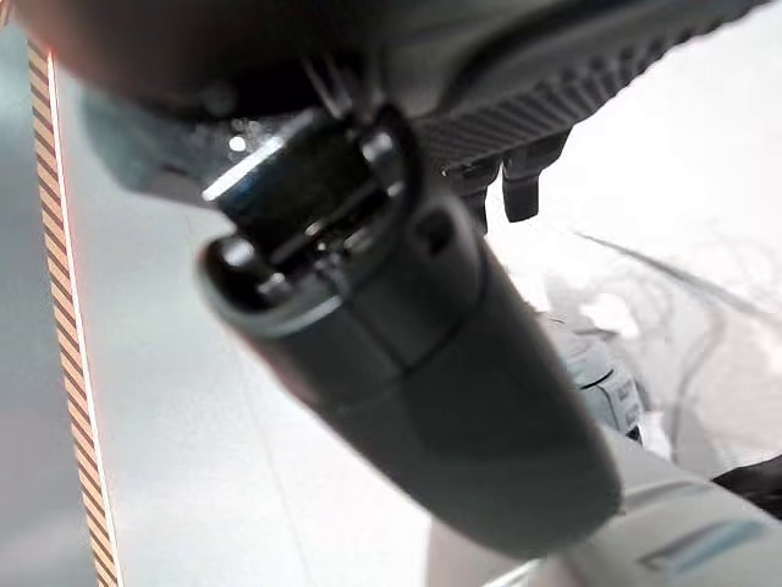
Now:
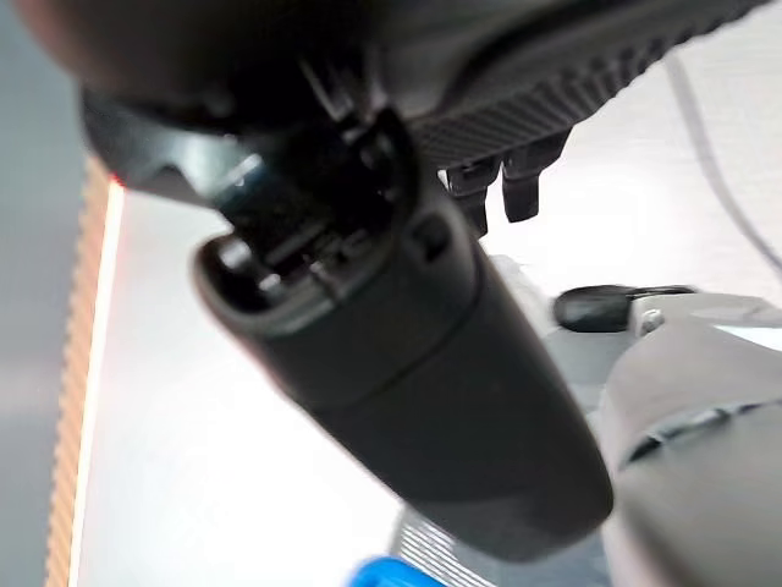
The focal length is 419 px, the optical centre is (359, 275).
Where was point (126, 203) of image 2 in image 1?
hidden
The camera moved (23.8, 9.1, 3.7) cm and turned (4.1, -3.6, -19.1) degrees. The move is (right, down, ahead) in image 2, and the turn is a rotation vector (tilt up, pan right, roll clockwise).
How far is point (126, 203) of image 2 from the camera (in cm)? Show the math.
In image 1: hidden, so can't triangulate
Estimated depth: about 57.0 cm
